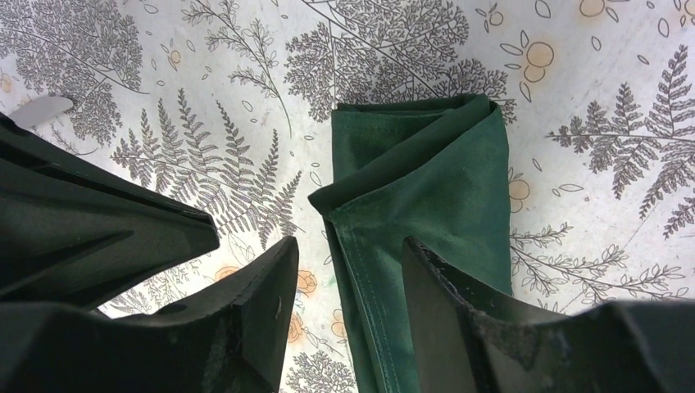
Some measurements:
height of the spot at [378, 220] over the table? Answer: 31 millimeters
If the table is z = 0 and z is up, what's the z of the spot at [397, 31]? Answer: 0 millimeters
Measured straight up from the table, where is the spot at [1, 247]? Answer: 120 millimeters
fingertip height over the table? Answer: 51 millimeters
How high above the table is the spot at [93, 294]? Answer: 101 millimeters
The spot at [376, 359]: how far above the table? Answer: 27 millimeters
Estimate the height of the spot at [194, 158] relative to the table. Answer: 0 millimeters
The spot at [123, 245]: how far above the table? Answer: 93 millimeters
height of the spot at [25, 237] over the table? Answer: 116 millimeters
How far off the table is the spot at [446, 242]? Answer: 20 millimeters
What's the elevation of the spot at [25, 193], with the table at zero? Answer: 118 millimeters
